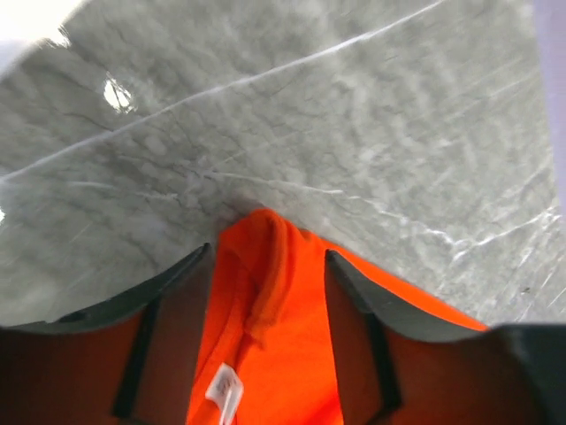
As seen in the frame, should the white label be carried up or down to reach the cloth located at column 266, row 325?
Up
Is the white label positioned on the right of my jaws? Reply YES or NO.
NO
